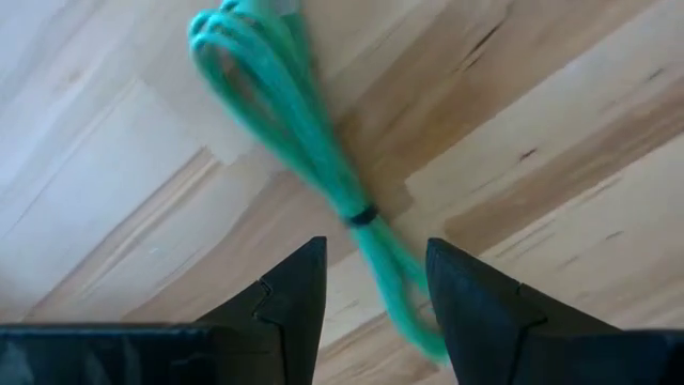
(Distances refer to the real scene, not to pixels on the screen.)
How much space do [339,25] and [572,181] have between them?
97mm

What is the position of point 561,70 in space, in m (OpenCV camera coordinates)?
(0.069, -0.040, 0.109)

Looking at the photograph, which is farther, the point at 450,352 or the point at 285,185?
the point at 285,185

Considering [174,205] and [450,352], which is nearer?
[450,352]

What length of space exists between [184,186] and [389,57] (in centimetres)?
8.8

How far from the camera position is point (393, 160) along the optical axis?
12.3 cm

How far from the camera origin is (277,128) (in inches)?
4.59

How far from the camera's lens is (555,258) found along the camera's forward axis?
135 millimetres

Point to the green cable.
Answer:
(311, 140)

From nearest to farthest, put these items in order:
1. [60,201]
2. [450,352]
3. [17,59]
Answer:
1. [450,352]
2. [17,59]
3. [60,201]

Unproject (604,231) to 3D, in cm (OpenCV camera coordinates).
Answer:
(9.9, 1.4, 13.0)

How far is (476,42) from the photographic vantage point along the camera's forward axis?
10.7 cm

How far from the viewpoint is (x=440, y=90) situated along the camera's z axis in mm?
113

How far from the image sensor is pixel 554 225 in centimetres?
13.0

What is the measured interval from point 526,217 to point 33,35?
181 millimetres

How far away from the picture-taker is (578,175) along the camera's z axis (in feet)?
0.402

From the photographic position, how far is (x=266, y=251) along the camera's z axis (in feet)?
0.461
